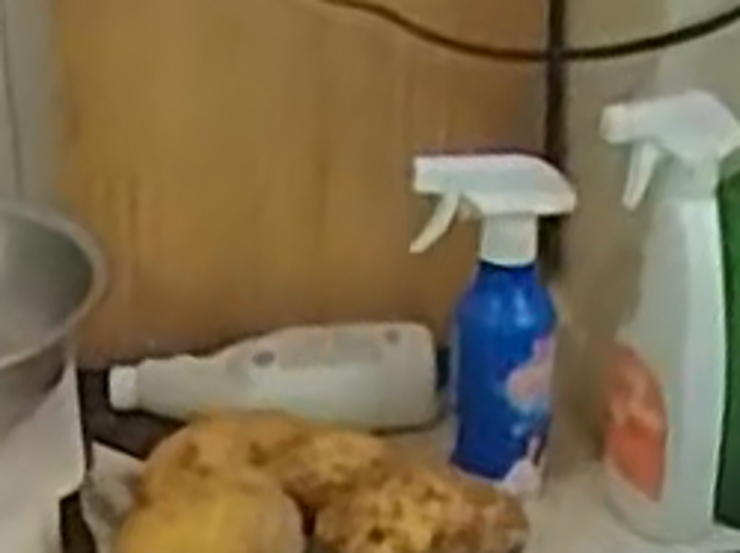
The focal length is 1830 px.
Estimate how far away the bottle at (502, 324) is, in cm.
110.4
